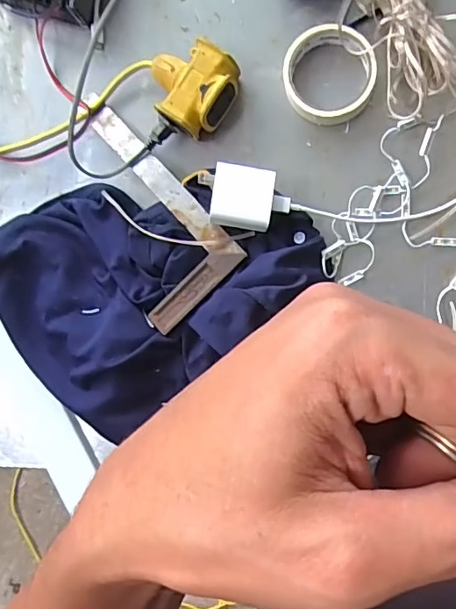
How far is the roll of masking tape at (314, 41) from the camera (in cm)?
50.1
